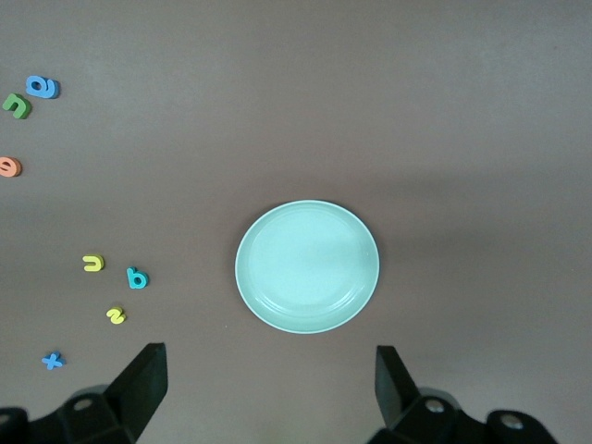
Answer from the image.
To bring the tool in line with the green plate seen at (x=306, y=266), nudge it right.
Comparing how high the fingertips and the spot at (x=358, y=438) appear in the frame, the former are higher.
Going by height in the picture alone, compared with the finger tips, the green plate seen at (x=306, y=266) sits higher.
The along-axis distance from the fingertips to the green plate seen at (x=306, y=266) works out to 14 in.
